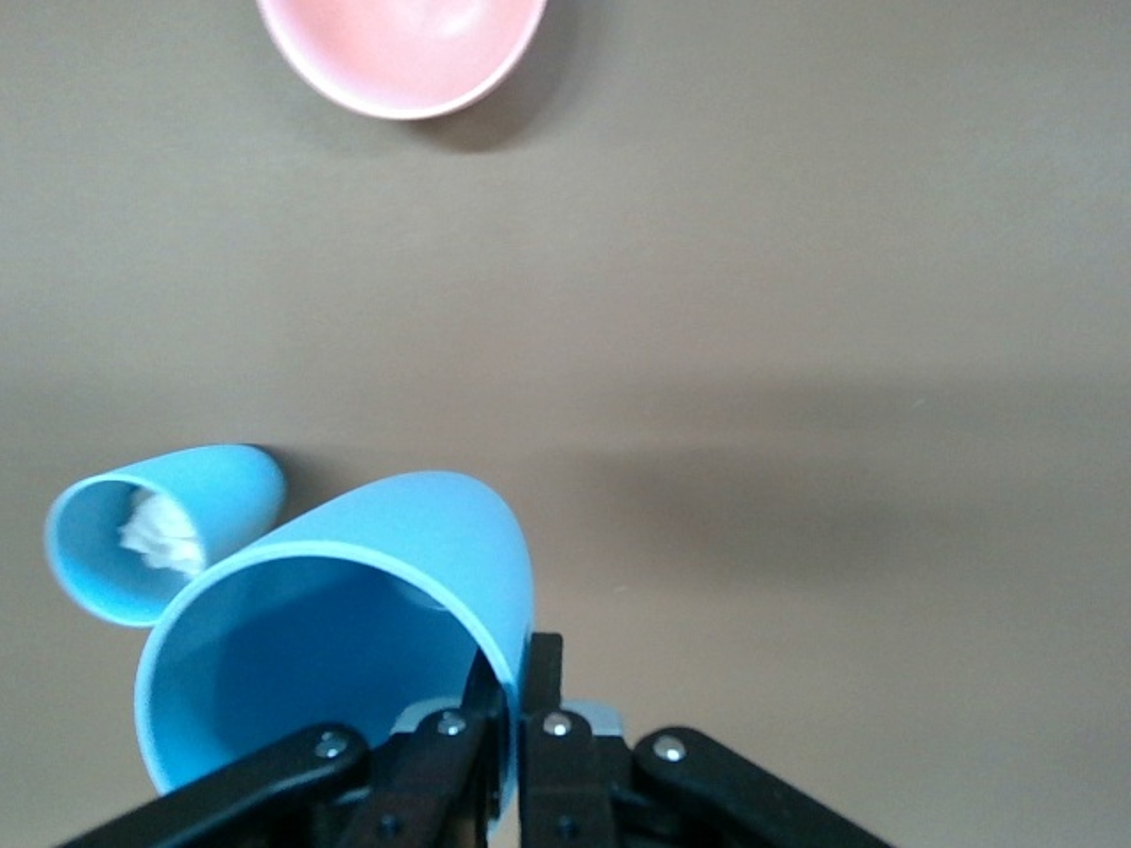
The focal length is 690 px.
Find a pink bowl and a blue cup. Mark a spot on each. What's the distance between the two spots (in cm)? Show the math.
Pink bowl: pixel (402, 60), depth ≈ 34.4 cm
Blue cup: pixel (225, 490), depth ≈ 35.6 cm
Gap across the image ≈ 23.9 cm
Depth gap = 35.6 - 34.4 = 1.2 cm
Distance = √(gap across the image² + depth gap²) = √(23.9² + 1.2²) = 23.9 cm
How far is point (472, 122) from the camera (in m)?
0.365
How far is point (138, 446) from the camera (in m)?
0.424
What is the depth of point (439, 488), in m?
0.240
